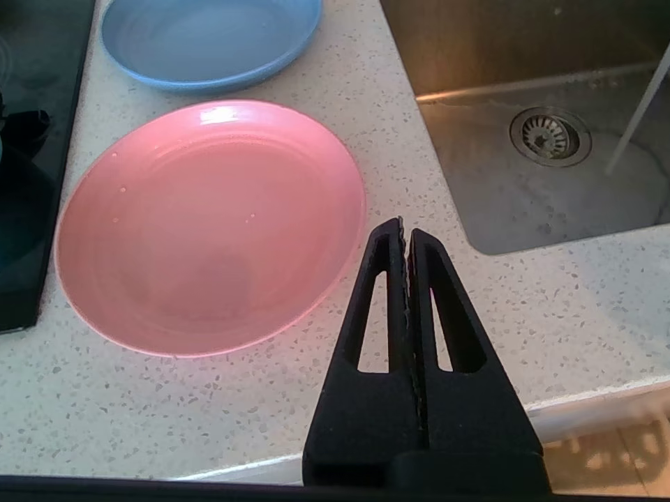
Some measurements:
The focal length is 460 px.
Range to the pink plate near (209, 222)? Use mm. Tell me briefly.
Estimated at 323 millimeters.
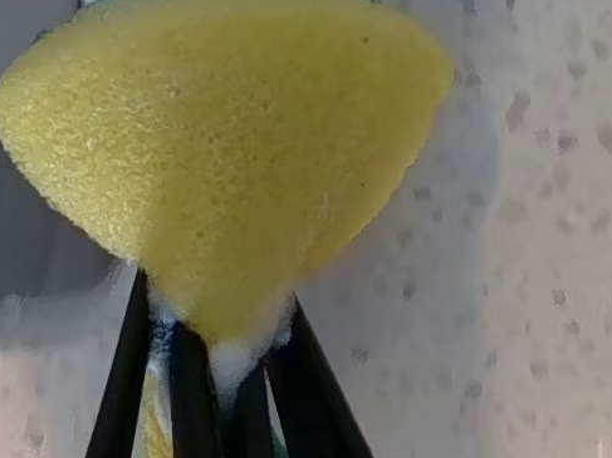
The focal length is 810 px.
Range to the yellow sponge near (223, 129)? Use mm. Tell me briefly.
Estimated at 99 millimeters.
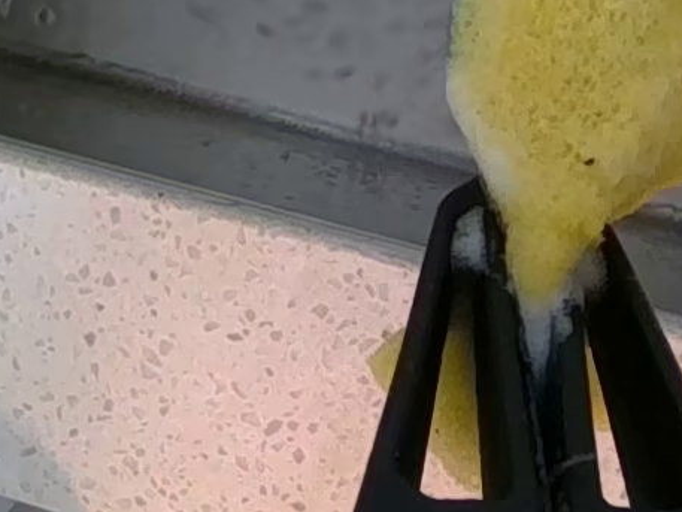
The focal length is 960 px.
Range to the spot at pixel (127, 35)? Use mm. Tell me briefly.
Estimated at 497 millimeters.
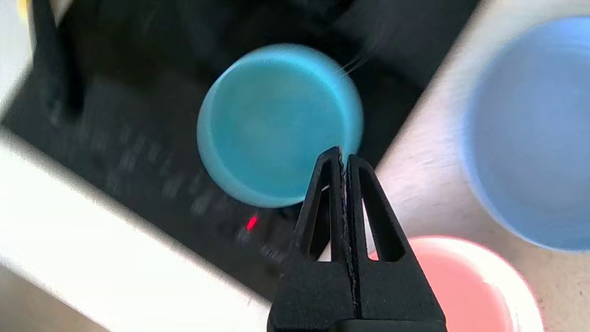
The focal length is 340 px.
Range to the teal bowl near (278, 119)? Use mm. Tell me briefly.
Estimated at 287 millimeters.
